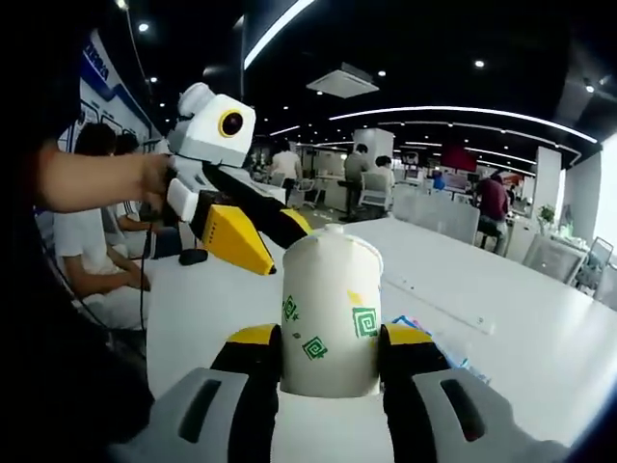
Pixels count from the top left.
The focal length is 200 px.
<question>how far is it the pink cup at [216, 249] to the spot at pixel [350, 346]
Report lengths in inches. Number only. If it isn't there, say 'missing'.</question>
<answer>missing</answer>
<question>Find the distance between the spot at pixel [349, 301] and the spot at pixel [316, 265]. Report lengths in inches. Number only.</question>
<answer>1.0</answer>
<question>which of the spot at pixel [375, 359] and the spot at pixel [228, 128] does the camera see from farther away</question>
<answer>spot at pixel [228, 128]</answer>
